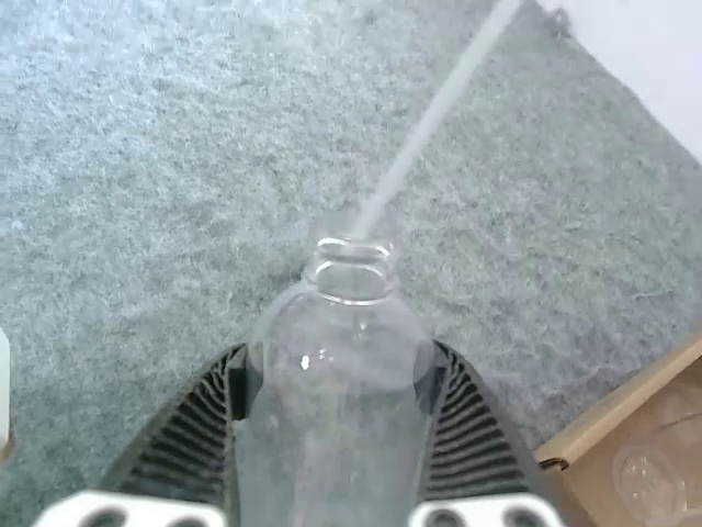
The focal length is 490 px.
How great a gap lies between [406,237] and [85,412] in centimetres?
16.4

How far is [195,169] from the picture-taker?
0.25 metres

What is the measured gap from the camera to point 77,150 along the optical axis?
245 millimetres

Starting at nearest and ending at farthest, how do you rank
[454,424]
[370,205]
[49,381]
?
[454,424] → [49,381] → [370,205]

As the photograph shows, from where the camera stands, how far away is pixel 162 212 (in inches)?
9.36

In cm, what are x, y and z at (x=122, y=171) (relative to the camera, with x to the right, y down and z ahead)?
(-11.8, -4.6, 24.4)

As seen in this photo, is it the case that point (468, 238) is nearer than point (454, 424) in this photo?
No

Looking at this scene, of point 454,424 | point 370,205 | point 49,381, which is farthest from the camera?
point 370,205

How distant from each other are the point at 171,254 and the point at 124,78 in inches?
4.60

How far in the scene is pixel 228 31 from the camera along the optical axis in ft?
1.03

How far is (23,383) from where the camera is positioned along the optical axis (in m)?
0.19

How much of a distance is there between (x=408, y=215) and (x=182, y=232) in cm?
11.7

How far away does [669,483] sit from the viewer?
0.23 metres

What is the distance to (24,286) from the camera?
8.08 inches

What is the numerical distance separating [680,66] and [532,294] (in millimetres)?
256

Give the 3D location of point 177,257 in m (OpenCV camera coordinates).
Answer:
(-0.085, -0.003, 0.228)

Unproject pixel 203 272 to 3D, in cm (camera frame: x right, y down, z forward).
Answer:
(-7.3, 0.4, 22.7)

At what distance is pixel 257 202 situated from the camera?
0.25 meters

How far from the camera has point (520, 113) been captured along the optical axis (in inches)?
13.39

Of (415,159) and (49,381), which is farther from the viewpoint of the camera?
(415,159)

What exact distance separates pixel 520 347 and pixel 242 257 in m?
0.14

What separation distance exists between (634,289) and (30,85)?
13.60 inches

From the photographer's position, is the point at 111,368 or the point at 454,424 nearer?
the point at 454,424
